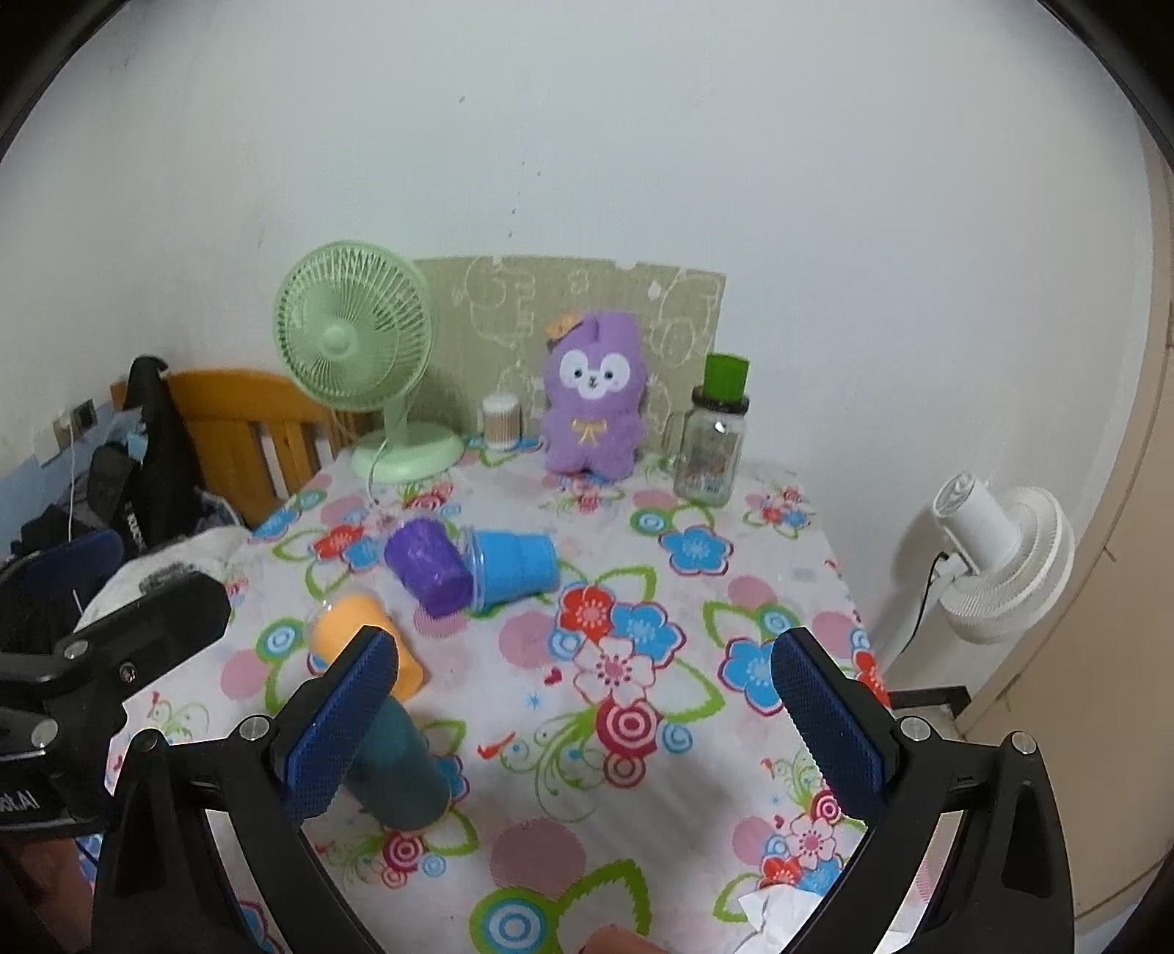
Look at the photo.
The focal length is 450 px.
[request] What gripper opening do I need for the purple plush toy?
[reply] 12 centimeters
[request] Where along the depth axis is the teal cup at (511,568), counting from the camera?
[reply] 38 centimeters
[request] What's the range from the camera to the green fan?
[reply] 42 centimeters
